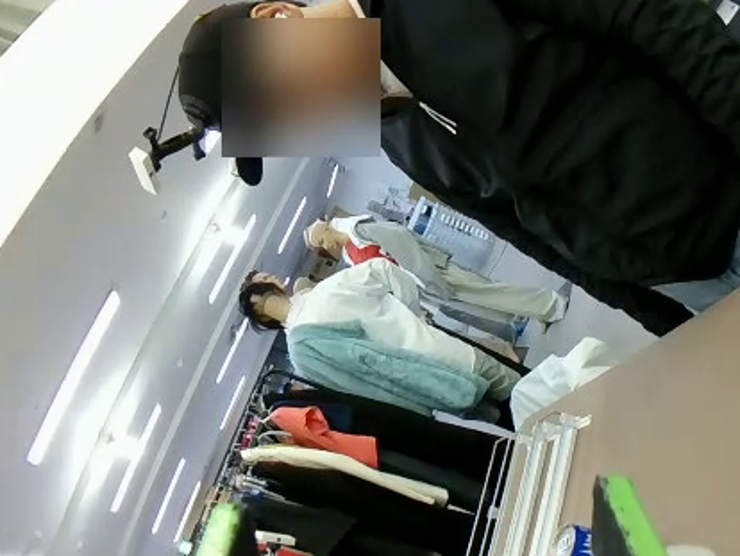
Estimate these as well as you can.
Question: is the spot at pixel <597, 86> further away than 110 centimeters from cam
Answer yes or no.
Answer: no

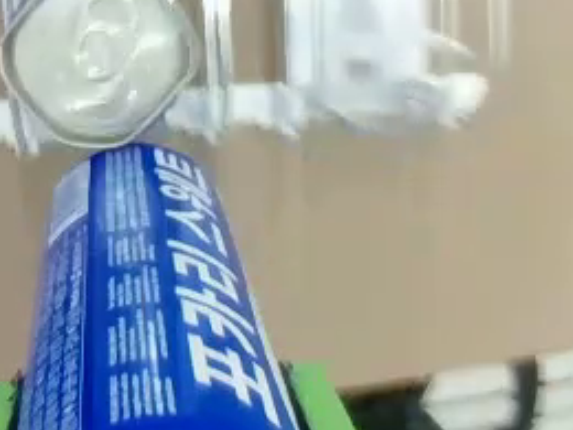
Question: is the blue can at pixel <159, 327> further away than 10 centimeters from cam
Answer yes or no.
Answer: yes

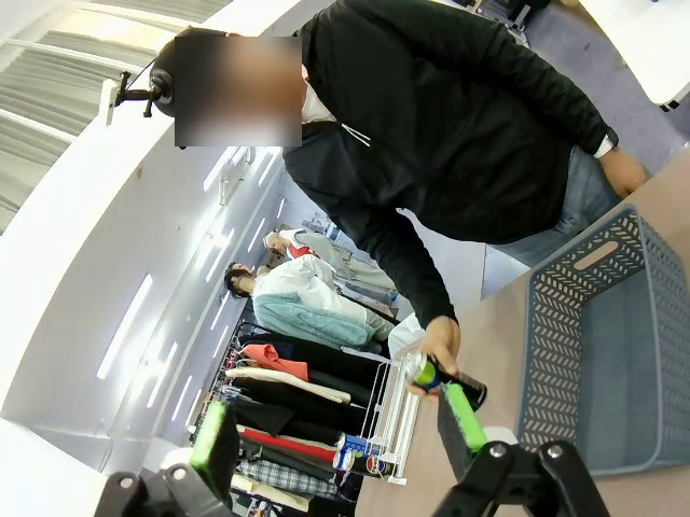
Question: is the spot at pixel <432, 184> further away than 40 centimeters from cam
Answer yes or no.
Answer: yes

